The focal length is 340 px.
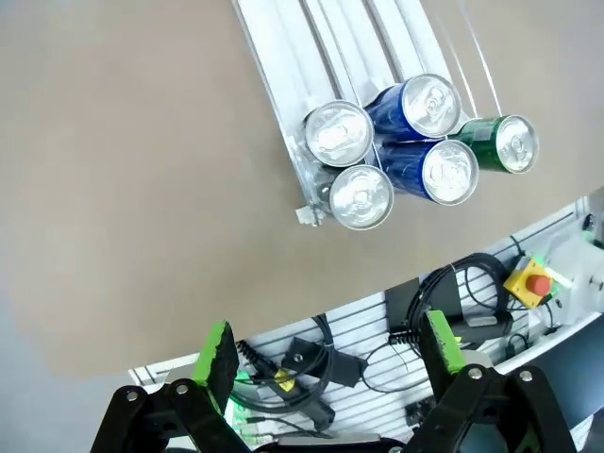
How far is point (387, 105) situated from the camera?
0.267m

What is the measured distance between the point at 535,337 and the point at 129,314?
0.809m

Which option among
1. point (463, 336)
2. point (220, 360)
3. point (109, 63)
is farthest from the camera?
point (463, 336)

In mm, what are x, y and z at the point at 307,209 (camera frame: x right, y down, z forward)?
(6, -24, 385)

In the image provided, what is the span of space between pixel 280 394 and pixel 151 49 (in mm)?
583

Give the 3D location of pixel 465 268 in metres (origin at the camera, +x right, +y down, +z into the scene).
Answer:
(0.306, 0.070, 0.586)

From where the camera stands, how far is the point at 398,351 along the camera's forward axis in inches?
23.94

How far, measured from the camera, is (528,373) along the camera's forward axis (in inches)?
3.26

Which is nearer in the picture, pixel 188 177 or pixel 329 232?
pixel 188 177

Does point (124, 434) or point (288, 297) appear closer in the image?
point (124, 434)

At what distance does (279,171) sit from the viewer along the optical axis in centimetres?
37.8

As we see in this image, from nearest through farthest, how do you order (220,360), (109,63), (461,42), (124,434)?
(124,434) → (220,360) → (109,63) → (461,42)

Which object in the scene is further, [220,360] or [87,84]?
[87,84]

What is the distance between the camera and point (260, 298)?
410mm

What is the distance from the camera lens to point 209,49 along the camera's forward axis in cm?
34.1

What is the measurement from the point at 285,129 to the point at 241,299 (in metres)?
0.208

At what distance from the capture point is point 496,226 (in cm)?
41.7

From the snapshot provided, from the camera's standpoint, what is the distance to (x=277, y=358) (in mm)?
595

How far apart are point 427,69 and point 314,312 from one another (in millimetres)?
330

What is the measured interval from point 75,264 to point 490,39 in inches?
24.84

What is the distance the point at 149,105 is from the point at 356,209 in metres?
0.266

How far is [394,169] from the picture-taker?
31.0cm

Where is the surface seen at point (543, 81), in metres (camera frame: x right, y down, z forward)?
(0.354, -0.219, 0.377)
